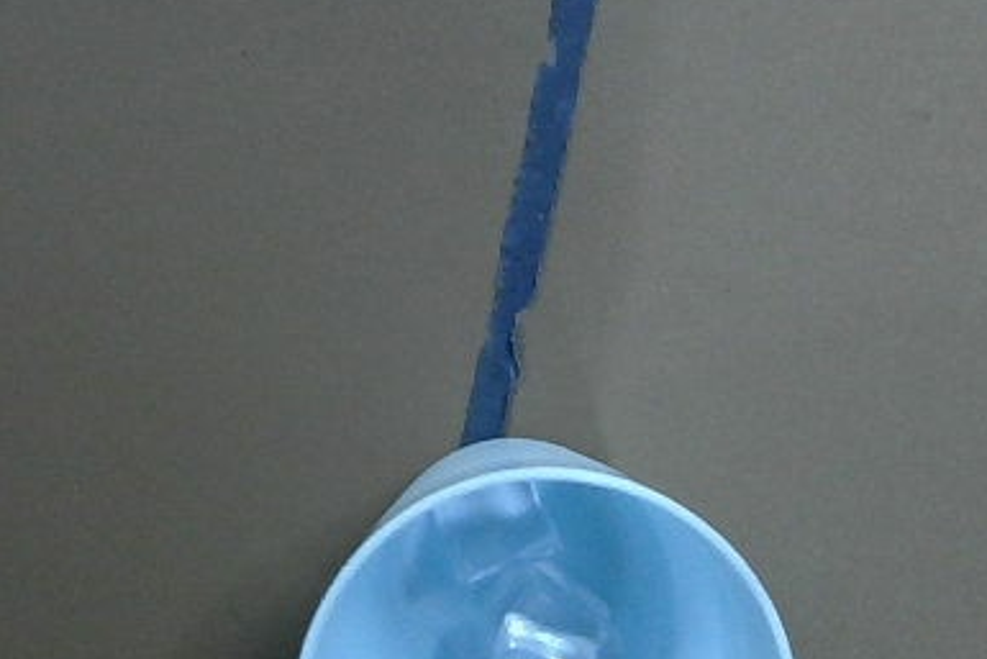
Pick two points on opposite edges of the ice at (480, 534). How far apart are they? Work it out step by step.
Real size: about 2.3 cm
Endpoints: (443, 548), (545, 511)
Size in the image = sqrt((545 - 443)^2 + (548 - 511)^2) = 109 px
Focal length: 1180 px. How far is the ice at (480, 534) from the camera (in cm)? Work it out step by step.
Depth = focal length * real size / size in the image = 1180 * 2.3 / 109 = 24.9 cm
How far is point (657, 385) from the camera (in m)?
0.260
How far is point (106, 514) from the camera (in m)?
0.261
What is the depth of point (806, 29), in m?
0.257
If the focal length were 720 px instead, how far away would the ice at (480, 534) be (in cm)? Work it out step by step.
Depth = focal length * real size / size in the image = 720 * 2.3 / 109 = 15.2 cm
